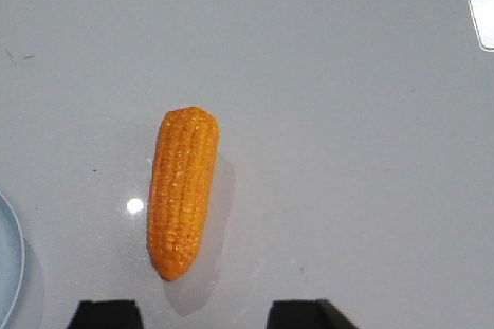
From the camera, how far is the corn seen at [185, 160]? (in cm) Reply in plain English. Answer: The range from the camera to the corn seen at [185, 160] is 37.1 cm.
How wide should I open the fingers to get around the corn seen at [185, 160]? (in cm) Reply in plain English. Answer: The true width of the corn seen at [185, 160] is 4.2 cm.
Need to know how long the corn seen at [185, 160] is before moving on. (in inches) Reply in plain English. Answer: A ruler laid along the corn seen at [185, 160] would read about 5.2 in.
